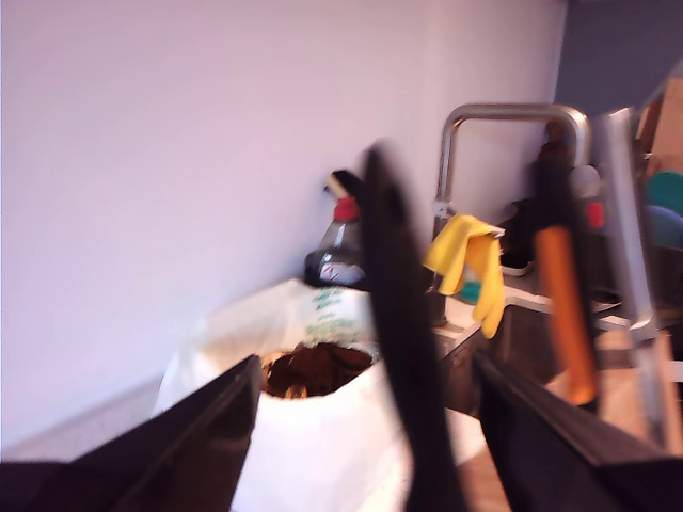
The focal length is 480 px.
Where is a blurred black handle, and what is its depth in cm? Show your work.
Pixel: (400, 353)
Endpoints: (377, 336), (431, 326)
Size in the image = √((431 - 377)² + (336 - 326)²) = 55 px
Actual size ≈ 1.6 cm
Depth = focal length · actual size / size in the image = 480 · 1.6 / 55 = 14.0 cm
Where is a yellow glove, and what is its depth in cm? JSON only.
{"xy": [470, 261], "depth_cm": 75.8}
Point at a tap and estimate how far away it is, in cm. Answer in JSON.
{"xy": [502, 111], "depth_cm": 71.6}
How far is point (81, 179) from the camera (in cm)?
43.7
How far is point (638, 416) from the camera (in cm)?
26.5
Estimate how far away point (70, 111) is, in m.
0.417
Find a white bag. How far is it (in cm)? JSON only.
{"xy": [311, 428], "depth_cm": 38.0}
